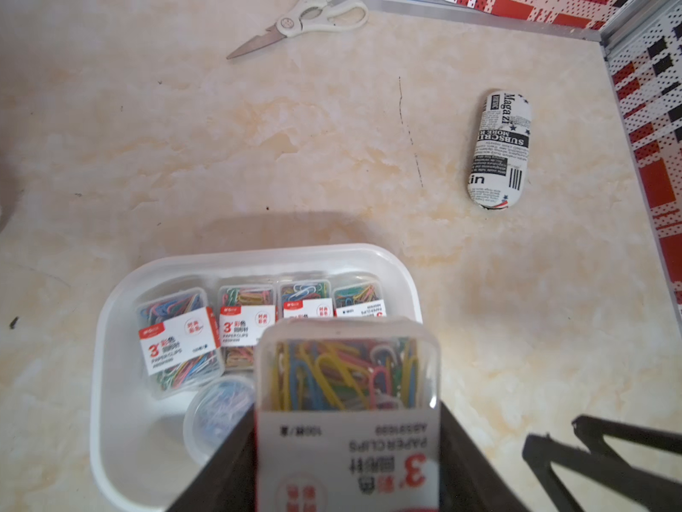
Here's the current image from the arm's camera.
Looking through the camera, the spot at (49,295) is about 10.3 inches away.
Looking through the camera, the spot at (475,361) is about 12.5 inches away.
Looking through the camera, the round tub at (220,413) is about 8.6 inches away.
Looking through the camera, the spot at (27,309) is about 10.1 inches away.
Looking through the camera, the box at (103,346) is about 8.1 inches away.
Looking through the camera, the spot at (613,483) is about 5.4 inches away.
